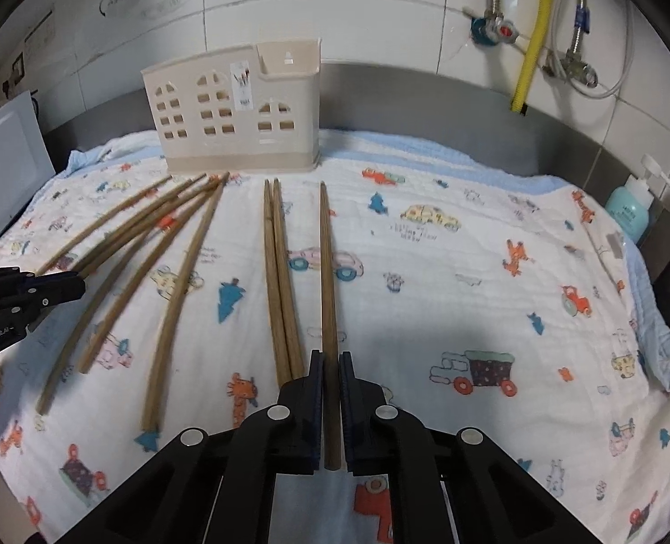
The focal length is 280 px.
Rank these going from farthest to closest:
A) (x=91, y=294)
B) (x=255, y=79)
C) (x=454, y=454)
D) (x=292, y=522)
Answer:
(x=255, y=79) → (x=91, y=294) → (x=292, y=522) → (x=454, y=454)

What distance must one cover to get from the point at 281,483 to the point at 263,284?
0.119 metres

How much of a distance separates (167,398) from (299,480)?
0.082 metres

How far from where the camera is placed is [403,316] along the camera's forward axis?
0.536 ft

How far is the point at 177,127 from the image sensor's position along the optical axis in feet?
0.801

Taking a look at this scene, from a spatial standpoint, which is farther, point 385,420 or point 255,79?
point 255,79

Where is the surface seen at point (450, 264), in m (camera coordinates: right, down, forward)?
(0.086, -0.006, 0.195)

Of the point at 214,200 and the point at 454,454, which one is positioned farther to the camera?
the point at 214,200

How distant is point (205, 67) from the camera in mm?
189

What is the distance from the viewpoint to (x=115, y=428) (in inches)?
3.95

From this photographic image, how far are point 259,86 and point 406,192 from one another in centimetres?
17.6

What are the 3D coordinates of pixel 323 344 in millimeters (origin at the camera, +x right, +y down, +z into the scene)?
(-6, 37, 139)

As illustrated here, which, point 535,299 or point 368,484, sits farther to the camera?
point 535,299

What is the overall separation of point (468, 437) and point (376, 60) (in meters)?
0.406

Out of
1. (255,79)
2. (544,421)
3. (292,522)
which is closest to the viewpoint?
(292,522)

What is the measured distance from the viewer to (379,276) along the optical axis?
0.185 metres

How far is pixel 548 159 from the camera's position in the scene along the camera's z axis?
1.031ft

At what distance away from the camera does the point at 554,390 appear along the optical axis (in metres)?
0.125

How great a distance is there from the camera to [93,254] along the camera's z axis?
0.188m

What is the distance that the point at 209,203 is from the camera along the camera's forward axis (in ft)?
0.762

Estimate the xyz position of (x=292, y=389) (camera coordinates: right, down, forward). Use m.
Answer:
(-0.015, 0.042, 0.093)

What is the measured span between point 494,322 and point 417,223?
0.104 metres

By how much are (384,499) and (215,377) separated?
0.346 feet
